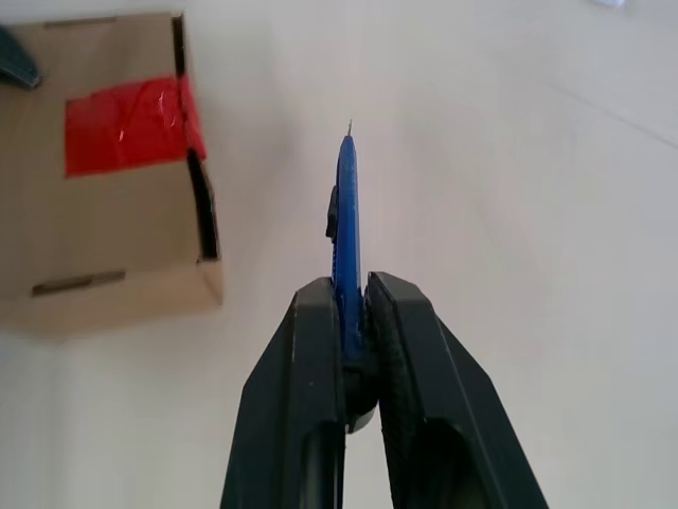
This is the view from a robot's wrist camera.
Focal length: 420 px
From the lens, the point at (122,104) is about 20 cm away.
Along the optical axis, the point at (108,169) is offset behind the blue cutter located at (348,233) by 9 cm.
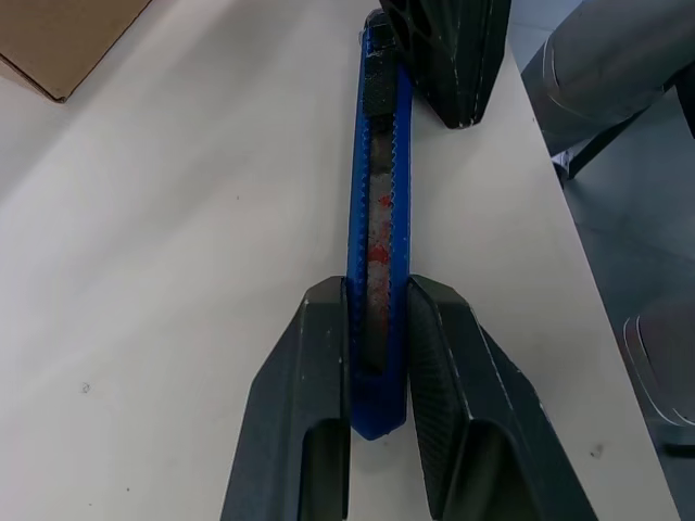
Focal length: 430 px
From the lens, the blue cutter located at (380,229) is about 11 cm away.
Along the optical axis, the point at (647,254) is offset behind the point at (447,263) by 74 cm.
